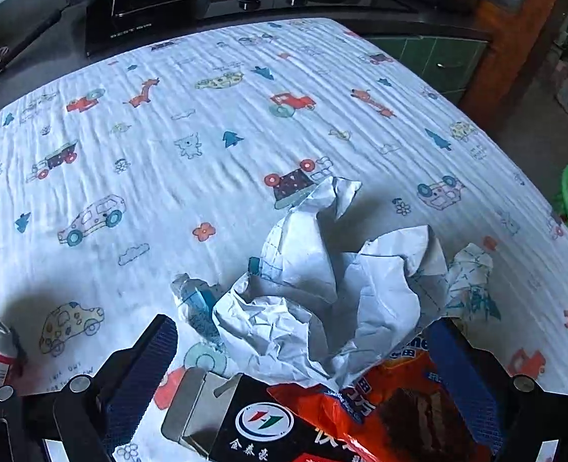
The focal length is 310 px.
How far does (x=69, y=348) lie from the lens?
0.14 metres

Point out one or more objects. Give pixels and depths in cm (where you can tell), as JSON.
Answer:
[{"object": "black carton", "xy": [260, 439], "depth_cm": 11.1}, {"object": "crumpled white paper", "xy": [335, 287]}, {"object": "orange snack wrapper", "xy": [421, 429], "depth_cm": 9.7}]

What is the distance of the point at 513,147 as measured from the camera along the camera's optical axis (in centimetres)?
166.6

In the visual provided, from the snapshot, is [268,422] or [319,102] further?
[319,102]

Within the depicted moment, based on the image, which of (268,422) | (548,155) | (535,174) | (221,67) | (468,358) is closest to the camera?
(468,358)

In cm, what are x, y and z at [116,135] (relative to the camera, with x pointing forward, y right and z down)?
(22.7, -14.2, -7.9)

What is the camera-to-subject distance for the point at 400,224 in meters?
0.20

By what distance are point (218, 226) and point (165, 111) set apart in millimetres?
134

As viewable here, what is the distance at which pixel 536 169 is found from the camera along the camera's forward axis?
1585mm

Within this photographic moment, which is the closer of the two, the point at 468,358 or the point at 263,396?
the point at 468,358

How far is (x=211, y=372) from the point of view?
0.466ft

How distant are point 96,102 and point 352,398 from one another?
325mm

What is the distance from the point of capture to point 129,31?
0.38 meters

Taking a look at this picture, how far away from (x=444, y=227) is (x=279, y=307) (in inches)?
6.24

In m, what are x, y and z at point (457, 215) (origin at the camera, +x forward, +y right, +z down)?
(0.212, 0.132, -0.012)

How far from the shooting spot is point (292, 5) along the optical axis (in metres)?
0.48

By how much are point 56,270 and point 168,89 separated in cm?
19.5

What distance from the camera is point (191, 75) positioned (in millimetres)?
282
